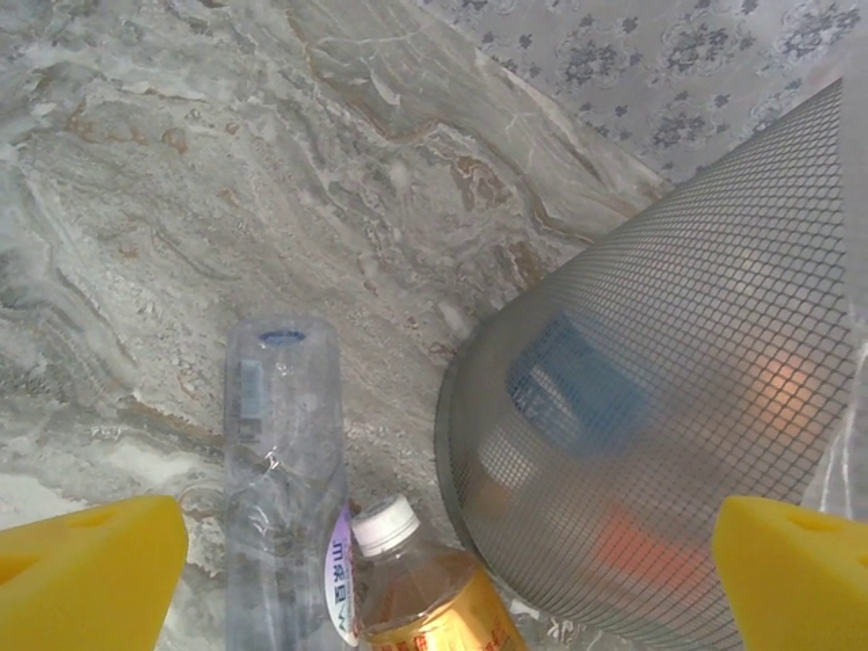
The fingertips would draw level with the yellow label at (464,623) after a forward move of 9 cm.
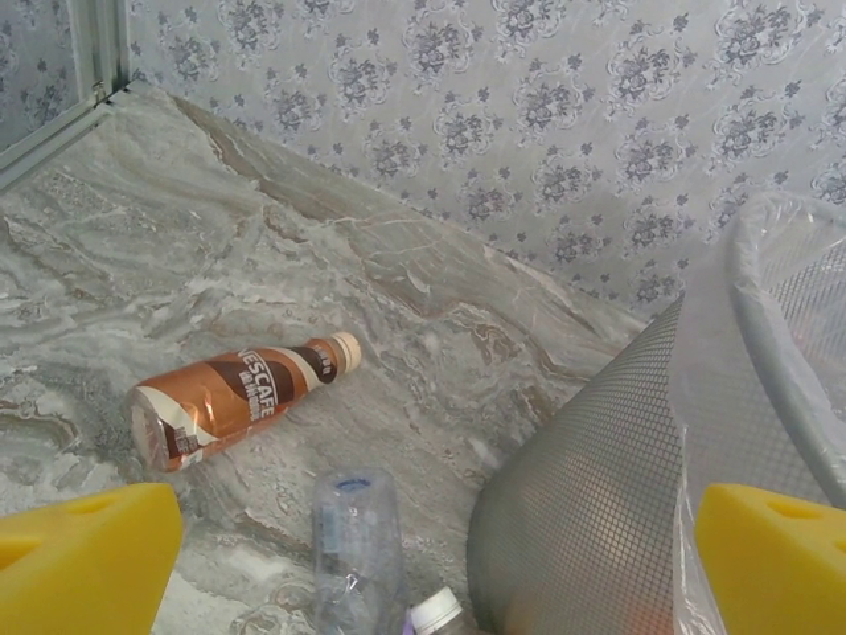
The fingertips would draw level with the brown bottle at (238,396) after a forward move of 20 cm.
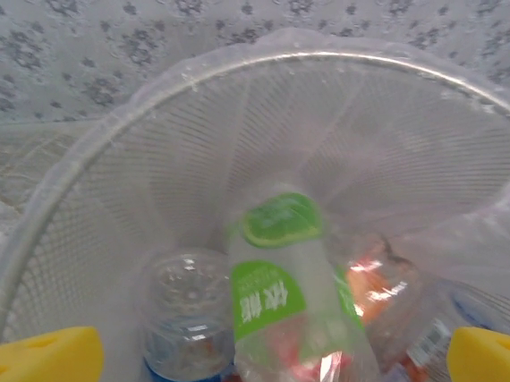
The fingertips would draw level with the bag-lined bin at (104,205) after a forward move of 5 cm.
